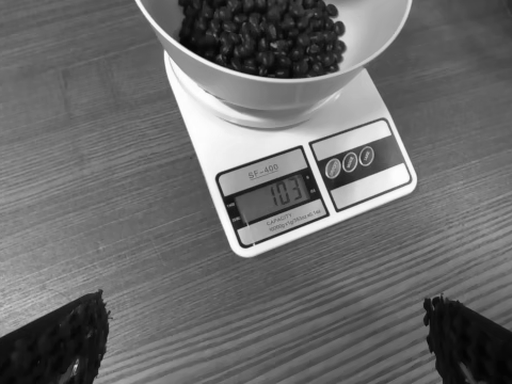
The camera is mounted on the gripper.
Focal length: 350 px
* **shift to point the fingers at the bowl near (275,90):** right by 0.0 cm, then up by 4.0 cm
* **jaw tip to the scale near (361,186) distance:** 17.9 cm
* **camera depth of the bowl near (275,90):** 18.3 cm
